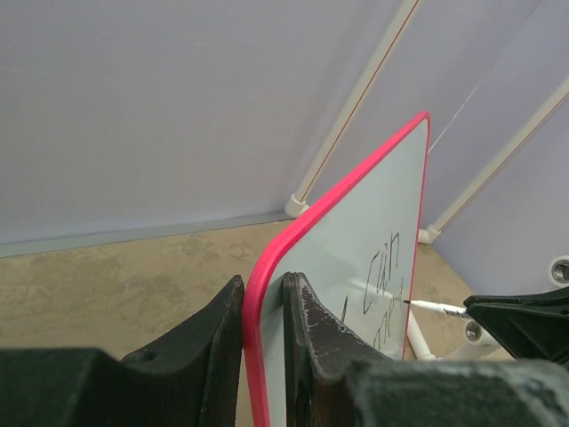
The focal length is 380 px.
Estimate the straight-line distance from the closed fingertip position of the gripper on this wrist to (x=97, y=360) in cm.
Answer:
11.6

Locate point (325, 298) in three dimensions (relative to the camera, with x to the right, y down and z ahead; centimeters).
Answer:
(2.1, 4.3, 19.4)

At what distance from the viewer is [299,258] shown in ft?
0.521

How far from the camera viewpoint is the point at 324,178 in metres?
0.785

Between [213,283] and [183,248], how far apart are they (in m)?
0.080

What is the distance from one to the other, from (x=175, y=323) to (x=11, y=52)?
0.355 meters

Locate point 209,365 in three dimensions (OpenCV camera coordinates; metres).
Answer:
(-0.013, 0.026, 0.065)

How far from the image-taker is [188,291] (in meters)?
0.561

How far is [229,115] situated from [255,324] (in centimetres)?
48.7

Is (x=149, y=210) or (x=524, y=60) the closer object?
(x=149, y=210)

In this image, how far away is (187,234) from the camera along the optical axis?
64.8cm

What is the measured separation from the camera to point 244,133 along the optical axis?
61.9 centimetres

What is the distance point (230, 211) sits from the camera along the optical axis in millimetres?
726

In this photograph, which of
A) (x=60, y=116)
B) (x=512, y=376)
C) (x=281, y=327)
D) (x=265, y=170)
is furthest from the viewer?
(x=265, y=170)

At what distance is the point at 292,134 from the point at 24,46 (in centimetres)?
41.1

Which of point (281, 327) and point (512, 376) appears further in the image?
point (281, 327)

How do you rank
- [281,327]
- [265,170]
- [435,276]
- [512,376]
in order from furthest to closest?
[435,276]
[265,170]
[281,327]
[512,376]

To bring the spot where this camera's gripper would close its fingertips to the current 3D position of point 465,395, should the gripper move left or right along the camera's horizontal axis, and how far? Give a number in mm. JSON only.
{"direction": "right", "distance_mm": 21}

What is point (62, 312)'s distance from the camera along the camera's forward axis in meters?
0.461

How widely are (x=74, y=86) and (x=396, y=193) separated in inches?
14.55

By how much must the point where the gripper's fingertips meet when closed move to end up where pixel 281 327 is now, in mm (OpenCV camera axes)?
(4, 20, 4)

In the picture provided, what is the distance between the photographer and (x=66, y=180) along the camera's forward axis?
499 millimetres

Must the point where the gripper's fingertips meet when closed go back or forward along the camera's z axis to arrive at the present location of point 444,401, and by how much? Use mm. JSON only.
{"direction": "back", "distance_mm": 117}

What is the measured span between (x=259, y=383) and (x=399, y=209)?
20.3cm

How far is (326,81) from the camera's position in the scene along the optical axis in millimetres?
640

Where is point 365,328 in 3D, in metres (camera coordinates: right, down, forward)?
(0.060, 0.084, 0.278)

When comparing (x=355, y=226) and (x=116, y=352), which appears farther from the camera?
(x=116, y=352)
